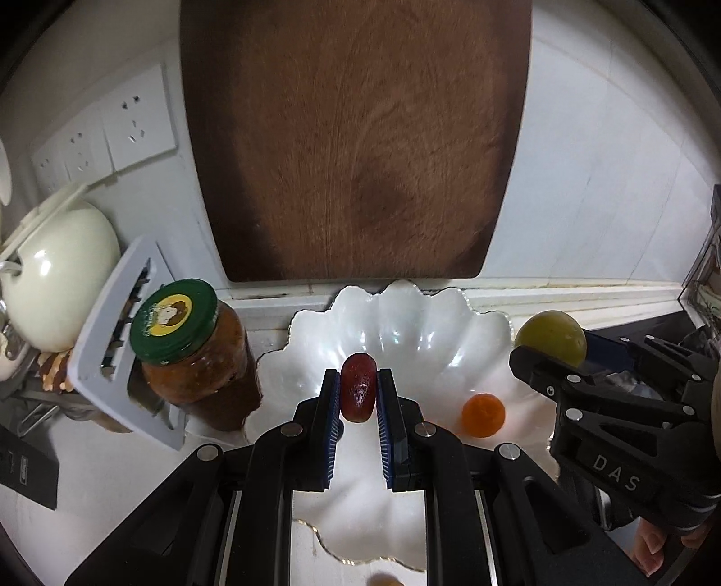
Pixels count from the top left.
range the spot at pixel (476,313) to the spot at pixel (565,370) (metres):
0.199
closer one (the spot at pixel (540,409), the spot at pixel (349,149)):
spot at pixel (349,149)
distance camera to the spot at pixel (252,168) (metres):
0.187
the spot at pixel (476,313) compared to the spot at pixel (565,370), nearer:
spot at pixel (565,370)
estimated depth of the spot at pixel (182,219) (metres):
0.239
the spot at pixel (533,318) distance from lens (metres):
0.139
